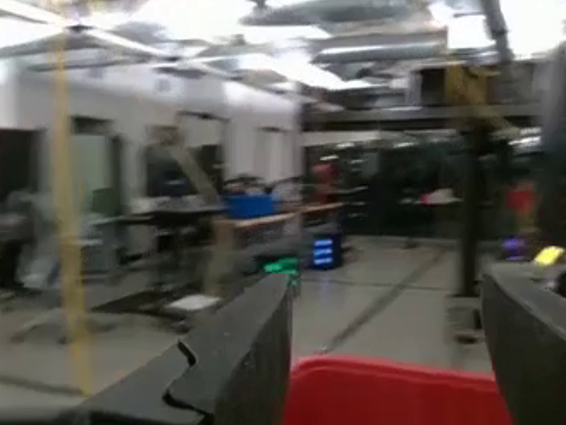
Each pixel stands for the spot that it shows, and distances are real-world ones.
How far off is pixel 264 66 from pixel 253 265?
2194mm

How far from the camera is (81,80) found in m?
5.838

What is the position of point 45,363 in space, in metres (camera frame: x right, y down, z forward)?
(-1.341, 0.858, 3.321)

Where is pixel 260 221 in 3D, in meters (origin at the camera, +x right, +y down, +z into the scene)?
(-0.184, 0.072, 4.971)

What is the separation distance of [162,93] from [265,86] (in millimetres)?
1082

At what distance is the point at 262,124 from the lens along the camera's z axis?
597.6 centimetres

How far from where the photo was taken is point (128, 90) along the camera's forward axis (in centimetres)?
589.2

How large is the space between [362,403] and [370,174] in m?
5.413

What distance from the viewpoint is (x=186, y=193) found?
4515 millimetres

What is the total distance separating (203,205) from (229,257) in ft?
1.542

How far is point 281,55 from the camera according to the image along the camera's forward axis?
19.226 ft

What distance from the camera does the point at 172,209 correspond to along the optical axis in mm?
4360

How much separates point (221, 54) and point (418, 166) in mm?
2400

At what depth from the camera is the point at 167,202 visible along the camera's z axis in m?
4.388

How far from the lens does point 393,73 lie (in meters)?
5.821

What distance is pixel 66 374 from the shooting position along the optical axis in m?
3.176

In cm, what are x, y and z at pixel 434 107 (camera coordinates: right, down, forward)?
(159.1, -110.0, 568.0)
